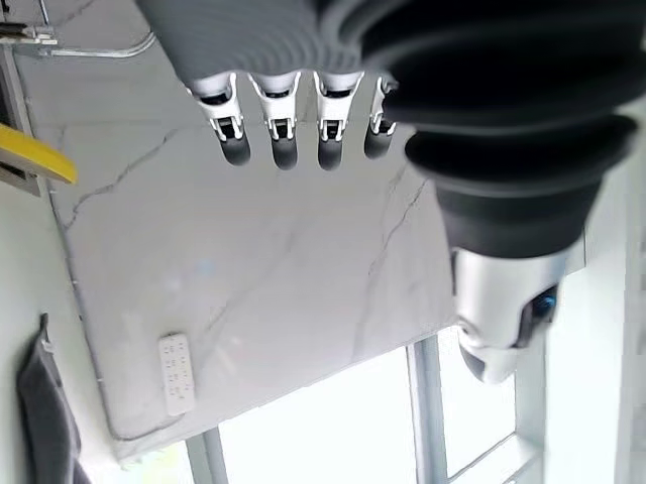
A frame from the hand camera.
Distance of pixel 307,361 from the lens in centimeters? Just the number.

99.3

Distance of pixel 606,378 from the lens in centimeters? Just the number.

170.0

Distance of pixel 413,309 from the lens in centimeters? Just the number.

120.2

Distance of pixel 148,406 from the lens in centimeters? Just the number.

78.7

